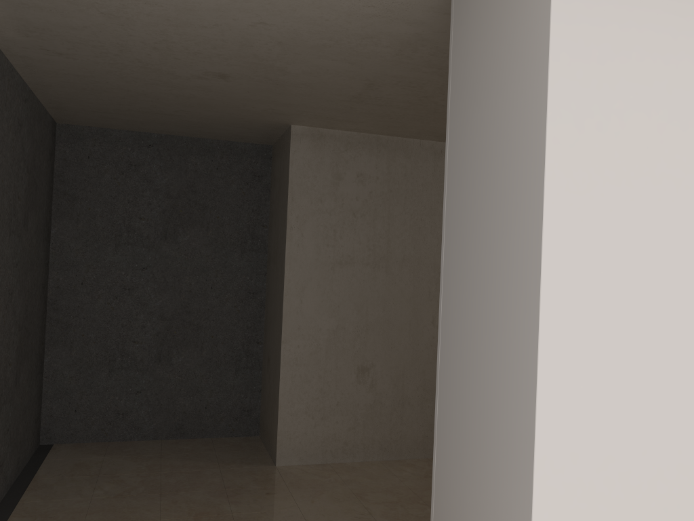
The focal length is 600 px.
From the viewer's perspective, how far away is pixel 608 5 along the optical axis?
165cm

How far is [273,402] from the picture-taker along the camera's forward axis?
4.58 m

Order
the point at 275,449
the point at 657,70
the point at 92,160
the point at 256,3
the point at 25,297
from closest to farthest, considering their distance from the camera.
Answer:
the point at 657,70 < the point at 256,3 < the point at 25,297 < the point at 275,449 < the point at 92,160

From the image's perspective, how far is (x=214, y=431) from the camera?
503 centimetres

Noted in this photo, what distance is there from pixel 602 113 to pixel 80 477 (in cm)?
386

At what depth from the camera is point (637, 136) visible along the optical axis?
1671 millimetres

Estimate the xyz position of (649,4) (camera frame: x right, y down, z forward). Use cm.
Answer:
(85, -72, 169)

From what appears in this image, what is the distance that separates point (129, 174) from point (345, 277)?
195cm

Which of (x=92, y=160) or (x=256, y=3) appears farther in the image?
(x=92, y=160)

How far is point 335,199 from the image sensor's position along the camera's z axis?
452 cm

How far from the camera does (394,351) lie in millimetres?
4649

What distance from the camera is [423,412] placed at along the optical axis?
472cm

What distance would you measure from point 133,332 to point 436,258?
2509 millimetres

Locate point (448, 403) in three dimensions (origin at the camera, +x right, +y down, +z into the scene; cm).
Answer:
(35, 49, 205)

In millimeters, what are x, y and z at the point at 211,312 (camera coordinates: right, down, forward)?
(-1132, 434, 5032)

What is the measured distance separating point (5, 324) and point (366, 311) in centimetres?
239

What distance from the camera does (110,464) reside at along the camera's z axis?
14.0 feet

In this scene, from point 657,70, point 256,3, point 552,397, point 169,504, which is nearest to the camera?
point 552,397

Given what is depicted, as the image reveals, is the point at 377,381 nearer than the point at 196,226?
Yes

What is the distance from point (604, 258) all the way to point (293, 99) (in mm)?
2566

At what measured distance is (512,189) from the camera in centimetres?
173

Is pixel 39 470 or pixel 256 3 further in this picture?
pixel 39 470

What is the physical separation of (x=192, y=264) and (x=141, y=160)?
93cm
